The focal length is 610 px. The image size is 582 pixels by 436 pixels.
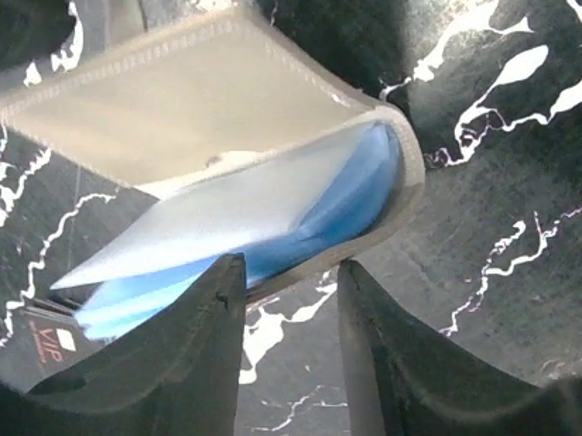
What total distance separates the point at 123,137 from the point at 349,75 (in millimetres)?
71

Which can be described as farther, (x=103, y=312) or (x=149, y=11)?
(x=149, y=11)

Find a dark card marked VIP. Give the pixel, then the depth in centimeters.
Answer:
(50,339), 30.1 centimeters

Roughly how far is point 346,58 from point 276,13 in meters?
0.027

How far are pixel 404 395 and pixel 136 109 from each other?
124mm

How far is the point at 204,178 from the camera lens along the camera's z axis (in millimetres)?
202

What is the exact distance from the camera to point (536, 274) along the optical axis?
186mm

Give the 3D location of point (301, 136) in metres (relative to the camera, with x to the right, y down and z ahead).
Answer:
(0.003, -0.024, 0.175)

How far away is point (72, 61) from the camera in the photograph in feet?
0.773

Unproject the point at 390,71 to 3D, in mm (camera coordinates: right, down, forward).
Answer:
(30, -44, 180)

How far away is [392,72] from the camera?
0.591ft

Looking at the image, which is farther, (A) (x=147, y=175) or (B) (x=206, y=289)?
(A) (x=147, y=175)

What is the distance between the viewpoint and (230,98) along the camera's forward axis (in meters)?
0.157

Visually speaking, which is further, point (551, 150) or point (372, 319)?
point (551, 150)

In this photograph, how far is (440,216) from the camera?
19.2 cm

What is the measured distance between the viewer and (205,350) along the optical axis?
9.0 centimetres

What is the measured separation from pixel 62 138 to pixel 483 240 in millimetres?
132

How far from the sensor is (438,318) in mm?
208

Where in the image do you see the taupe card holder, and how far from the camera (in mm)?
(191, 92), 157 mm
